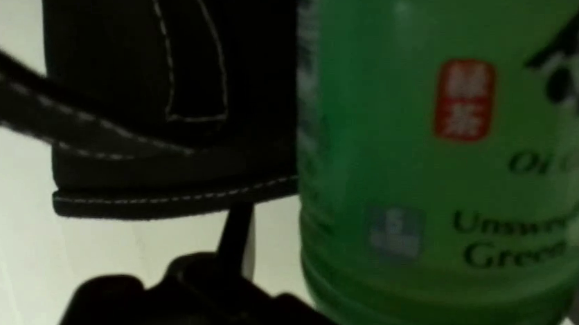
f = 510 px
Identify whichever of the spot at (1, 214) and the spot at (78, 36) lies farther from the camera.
the spot at (1, 214)
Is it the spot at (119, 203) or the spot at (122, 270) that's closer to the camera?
the spot at (119, 203)
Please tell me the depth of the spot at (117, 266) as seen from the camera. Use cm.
approximately 46.2 cm
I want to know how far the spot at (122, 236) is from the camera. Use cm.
approximately 45.2 cm
